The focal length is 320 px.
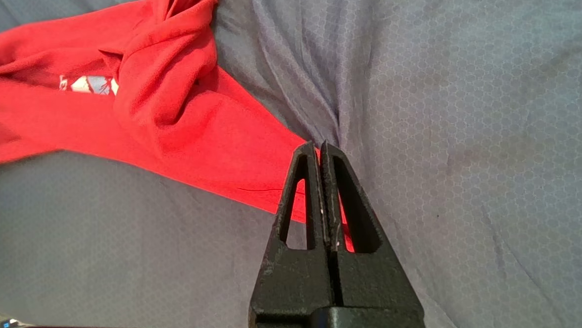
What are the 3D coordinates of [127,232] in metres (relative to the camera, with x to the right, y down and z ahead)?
(-0.179, 0.075, 0.347)

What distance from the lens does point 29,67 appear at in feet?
1.161

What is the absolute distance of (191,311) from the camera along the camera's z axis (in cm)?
32.1

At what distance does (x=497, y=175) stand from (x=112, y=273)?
39.2cm

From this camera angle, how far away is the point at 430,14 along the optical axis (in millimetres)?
284

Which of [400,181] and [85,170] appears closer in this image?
[400,181]

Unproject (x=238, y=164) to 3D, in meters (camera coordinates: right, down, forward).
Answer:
(-0.049, 0.000, 0.300)

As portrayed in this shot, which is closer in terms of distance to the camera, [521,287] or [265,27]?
[521,287]

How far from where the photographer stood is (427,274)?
26.6cm

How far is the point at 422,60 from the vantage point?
11.00 inches

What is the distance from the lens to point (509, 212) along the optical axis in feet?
0.828

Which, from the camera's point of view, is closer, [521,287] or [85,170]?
[521,287]

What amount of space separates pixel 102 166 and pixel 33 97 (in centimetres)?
10.6

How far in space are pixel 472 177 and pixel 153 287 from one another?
12.86 inches

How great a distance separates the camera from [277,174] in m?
0.290

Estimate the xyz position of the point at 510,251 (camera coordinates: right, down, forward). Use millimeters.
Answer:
(175, 70, 251)

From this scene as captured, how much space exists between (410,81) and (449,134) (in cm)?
5.7

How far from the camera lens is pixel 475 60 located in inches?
10.50

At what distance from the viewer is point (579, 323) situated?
0.779 feet

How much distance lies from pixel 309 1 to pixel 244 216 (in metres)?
0.223

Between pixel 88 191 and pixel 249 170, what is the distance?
8.12 inches
